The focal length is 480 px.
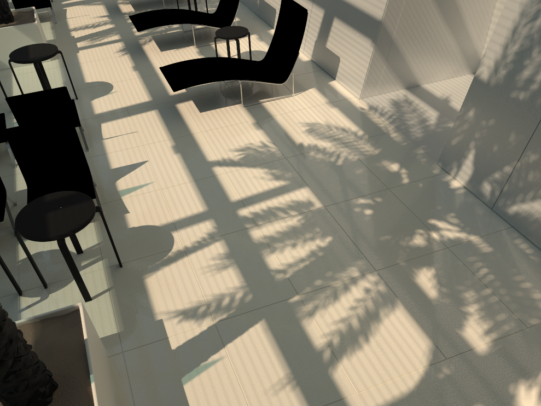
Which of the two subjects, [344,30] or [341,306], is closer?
[341,306]

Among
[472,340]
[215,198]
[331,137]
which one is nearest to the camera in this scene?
[472,340]

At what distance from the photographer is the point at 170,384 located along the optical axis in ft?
11.9

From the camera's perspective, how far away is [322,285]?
4.46m

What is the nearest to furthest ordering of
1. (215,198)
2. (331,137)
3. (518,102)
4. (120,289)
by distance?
(120,289), (518,102), (215,198), (331,137)

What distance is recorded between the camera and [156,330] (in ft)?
13.4

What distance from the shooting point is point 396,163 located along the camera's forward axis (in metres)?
6.11

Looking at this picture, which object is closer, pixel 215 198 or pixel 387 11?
pixel 215 198

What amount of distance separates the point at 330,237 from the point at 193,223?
1.51 m

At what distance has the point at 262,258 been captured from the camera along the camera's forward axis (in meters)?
4.80

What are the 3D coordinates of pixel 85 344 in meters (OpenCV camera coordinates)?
(-1.29, 0.98, 3.21)

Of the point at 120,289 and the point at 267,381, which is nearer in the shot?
the point at 267,381

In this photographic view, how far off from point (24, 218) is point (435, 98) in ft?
19.3

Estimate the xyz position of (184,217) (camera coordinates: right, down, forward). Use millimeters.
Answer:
(-968, 166, 5408)

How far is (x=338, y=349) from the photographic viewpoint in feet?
12.6

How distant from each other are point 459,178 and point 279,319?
9.66 feet

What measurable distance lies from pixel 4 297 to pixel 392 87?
6.01 metres

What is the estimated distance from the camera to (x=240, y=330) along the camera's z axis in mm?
4060

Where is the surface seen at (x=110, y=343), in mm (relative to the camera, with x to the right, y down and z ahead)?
(-1392, 1206, 4003)

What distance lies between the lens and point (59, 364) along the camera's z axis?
3.12m

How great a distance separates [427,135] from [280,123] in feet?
6.59

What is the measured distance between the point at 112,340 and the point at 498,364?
3.24 m

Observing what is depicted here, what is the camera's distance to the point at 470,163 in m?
5.56
